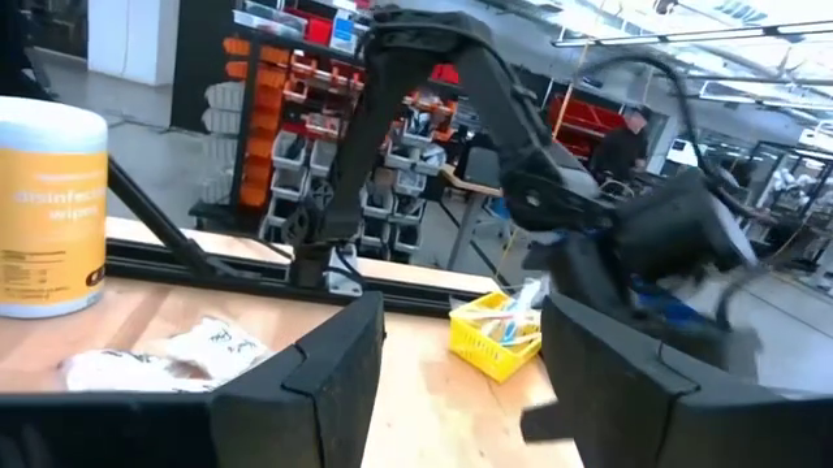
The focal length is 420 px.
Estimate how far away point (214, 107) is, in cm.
251.9
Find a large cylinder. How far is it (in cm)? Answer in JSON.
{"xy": [54, 134], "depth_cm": 39.7}
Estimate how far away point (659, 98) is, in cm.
494.1
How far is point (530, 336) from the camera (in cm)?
59.4
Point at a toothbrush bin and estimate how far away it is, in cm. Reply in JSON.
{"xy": [499, 359], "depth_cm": 55.1}
